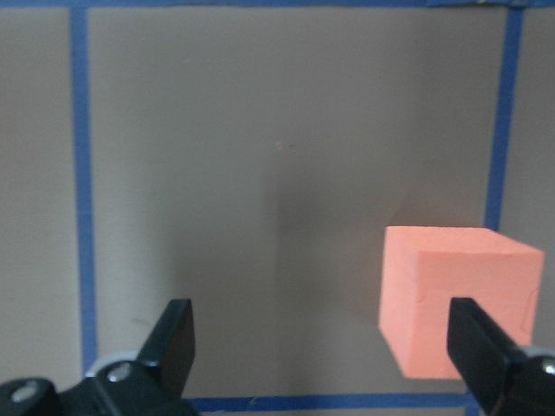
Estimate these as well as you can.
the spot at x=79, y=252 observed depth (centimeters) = 25
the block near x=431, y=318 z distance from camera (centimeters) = 19
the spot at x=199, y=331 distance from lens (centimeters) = 25
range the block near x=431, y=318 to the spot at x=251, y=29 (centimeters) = 18
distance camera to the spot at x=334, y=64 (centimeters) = 24
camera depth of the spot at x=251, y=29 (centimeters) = 24
